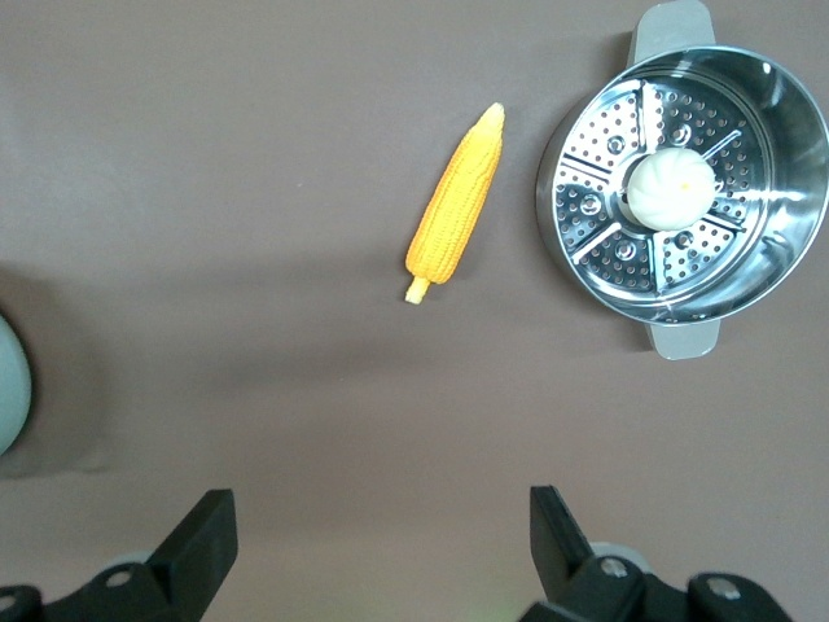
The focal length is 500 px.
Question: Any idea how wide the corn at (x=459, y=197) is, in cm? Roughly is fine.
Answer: approximately 5 cm

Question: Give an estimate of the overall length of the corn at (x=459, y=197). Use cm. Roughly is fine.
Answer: approximately 21 cm

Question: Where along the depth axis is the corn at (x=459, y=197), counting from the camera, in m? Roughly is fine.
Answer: approximately 0.48 m

